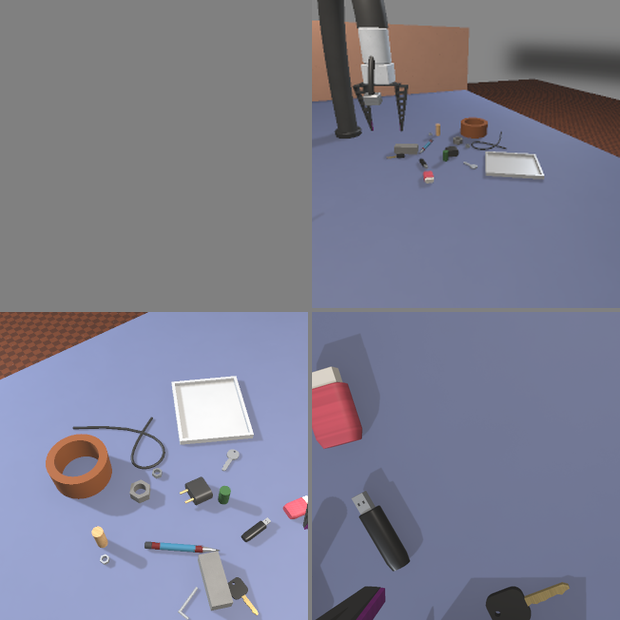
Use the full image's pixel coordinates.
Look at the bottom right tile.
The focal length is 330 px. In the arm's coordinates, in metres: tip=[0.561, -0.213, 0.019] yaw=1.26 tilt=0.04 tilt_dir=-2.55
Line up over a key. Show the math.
Key: at (518, 602)
Going straight down, the gripper lands at: (523, 497)
Gap right in the image ~ 0.001 m
Gap up in the image ~ -0.070 m
Image right, in the arm's axes = (cos(yaw), sin(yaw)) = (cos(1.26), sin(1.26)) = (0.306, 0.952)
Image up, in the arm's axes = (-sin(yaw), cos(yaw)) = (-0.952, 0.306)
Move = gap right * image right + gap up * image up = 0.001 * (0.306, 0.952) + (-0.070) * (-0.952, 0.306) = (0.067, -0.020) m
New position = tip + move = (0.561, -0.213) + (0.067, -0.020) = (0.628, -0.233) m
Length of the move = sqrt(0.067**2 + (-0.020)**2) = 0.070 m
Lined up to begin with (within 0.02 m)? 0.070 >= 0.02, so no
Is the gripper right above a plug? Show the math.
Plug: at (381, 532)
Going straight down, the gripper lands at: (523, 497)
Gap right in the image ~ -0.085 m
Gap up in the image ~ -0.025 m
Image right, in the arm's axes = (cos(yaw), sin(yaw)) = (cos(1.26), sin(1.26)) = (0.306, 0.952)
Image up, in the arm's axes = (-sin(yaw), cos(yaw)) = (-0.952, 0.306)
Move = gap right * image right + gap up * image up = -0.085 * (0.306, 0.952) + (-0.025) * (-0.952, 0.306) = (-0.002, -0.089) m
New position = tip + move = (0.561, -0.213) + (-0.002, -0.089) = (0.559, -0.302) m
Length of the move = sqrt((-0.002)**2 + (-0.089)**2) = 0.089 m
Lined up (within 0.02 m)? 0.089 >= 0.02, so no
